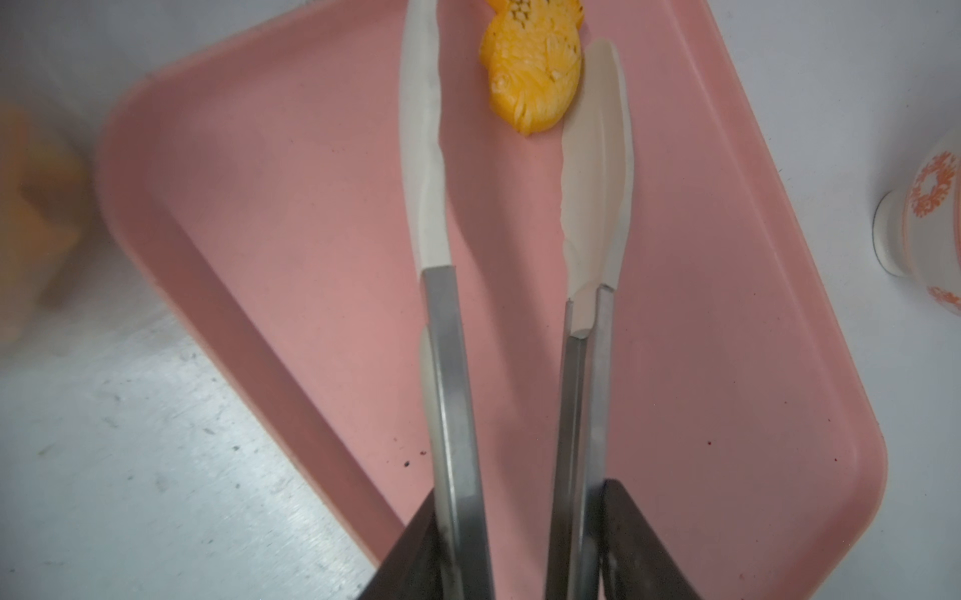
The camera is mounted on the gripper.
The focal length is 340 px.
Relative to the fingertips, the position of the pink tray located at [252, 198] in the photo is higher.
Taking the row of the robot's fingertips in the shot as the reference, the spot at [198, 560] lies below it.
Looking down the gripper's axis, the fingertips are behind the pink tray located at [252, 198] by 5.4 cm.
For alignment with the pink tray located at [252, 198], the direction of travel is left.
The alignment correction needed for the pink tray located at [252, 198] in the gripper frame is 8.8 cm left and 6.9 cm up.
